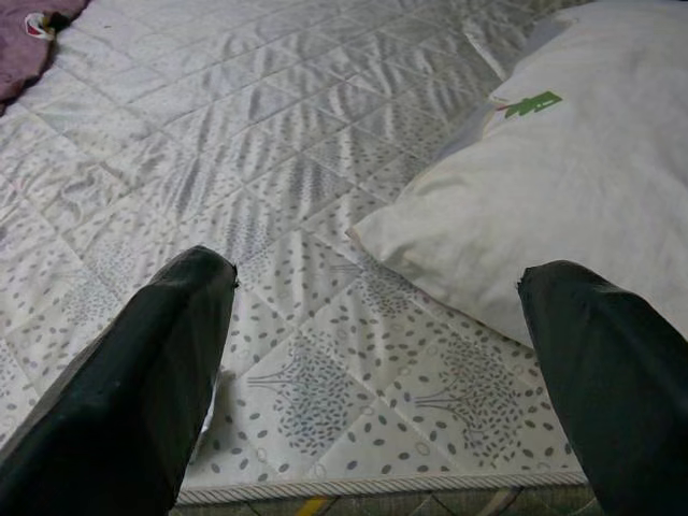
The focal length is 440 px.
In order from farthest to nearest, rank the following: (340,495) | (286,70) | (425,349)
(286,70) → (425,349) → (340,495)

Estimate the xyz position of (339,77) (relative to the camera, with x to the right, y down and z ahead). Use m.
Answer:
(-0.008, -0.294, 0.726)

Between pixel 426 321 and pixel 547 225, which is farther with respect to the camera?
pixel 426 321

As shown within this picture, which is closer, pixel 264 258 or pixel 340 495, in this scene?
pixel 340 495

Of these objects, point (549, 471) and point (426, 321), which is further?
point (426, 321)

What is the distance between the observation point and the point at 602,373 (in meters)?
0.073

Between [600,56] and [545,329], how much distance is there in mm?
453

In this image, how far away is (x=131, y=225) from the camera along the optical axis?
1.699 ft

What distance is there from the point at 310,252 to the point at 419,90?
1.224 ft

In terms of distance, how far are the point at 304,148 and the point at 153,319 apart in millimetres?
562

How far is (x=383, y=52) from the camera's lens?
783 mm

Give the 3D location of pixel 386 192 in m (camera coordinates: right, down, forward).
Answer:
(0.053, -0.078, 0.549)

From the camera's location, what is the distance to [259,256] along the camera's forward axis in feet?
1.588

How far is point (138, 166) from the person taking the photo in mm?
589

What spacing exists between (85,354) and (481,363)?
385mm

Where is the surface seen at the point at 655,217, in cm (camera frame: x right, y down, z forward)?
(22.8, -2.8, 32.2)

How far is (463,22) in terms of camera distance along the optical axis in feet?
2.825

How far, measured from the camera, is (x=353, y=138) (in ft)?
2.040

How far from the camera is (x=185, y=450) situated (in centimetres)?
7.7

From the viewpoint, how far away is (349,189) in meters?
0.552

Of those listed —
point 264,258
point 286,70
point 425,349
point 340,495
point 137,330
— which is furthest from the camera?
point 286,70

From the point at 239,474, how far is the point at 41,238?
0.369 meters

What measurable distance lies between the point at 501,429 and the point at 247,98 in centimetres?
58.1
